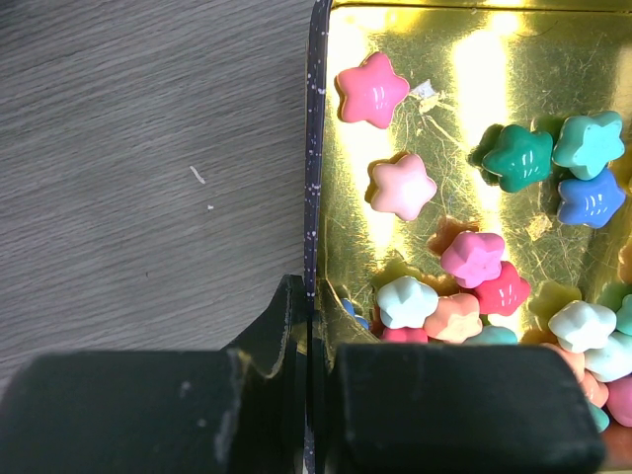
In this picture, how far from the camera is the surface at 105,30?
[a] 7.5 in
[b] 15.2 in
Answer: [a]
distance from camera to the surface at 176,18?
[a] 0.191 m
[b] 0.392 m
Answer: [a]
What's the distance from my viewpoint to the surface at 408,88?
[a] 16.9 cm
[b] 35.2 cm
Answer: [a]
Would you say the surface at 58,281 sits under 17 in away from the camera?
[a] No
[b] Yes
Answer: [b]
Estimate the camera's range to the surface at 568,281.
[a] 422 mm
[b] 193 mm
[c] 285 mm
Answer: [b]
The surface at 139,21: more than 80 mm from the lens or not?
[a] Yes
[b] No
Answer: [a]
